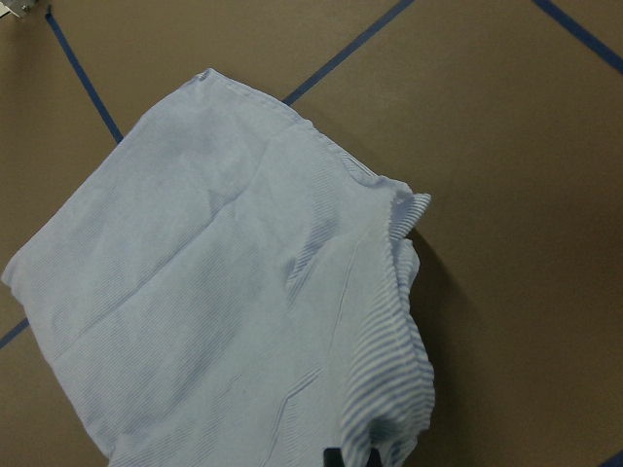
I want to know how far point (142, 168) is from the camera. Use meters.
Point (142, 168) is at a depth of 0.466 meters.
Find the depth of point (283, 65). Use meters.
From the lens, point (283, 65) is about 0.455 meters away.
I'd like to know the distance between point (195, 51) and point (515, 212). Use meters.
Point (515, 212) lies at a distance from point (195, 51) of about 0.372 meters.
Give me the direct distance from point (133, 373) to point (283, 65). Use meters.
The straight-line distance between point (133, 373) and point (283, 65) is 0.325 meters.
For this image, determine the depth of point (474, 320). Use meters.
The range from the camera to point (474, 320) is 0.347 meters.
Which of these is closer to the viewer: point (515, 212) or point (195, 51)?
From the camera's viewpoint, the closer of point (515, 212) and point (195, 51) is point (515, 212).
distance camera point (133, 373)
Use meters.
The camera depth at point (133, 373) is 0.396 meters.
